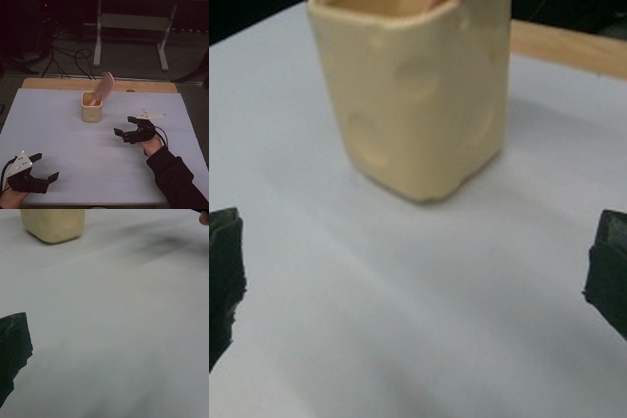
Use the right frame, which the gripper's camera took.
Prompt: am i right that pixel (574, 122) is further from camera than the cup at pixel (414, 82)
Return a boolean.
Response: true

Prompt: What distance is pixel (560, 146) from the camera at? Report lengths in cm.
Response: ~27 cm

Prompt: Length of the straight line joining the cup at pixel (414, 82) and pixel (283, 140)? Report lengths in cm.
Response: ~16 cm

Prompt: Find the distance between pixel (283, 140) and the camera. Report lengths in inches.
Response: ~12 in

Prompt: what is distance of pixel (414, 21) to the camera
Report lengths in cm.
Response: ~16 cm

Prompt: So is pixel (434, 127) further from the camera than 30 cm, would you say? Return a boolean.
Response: false

